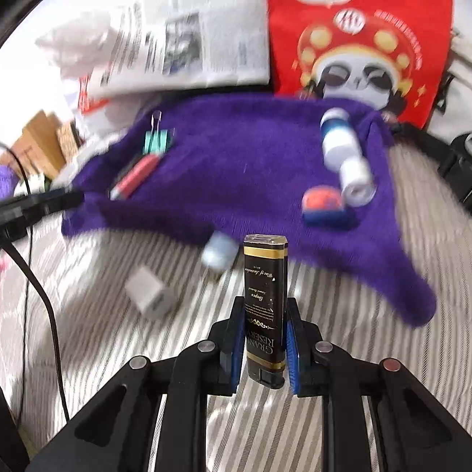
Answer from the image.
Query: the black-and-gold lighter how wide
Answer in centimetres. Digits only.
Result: 1.9
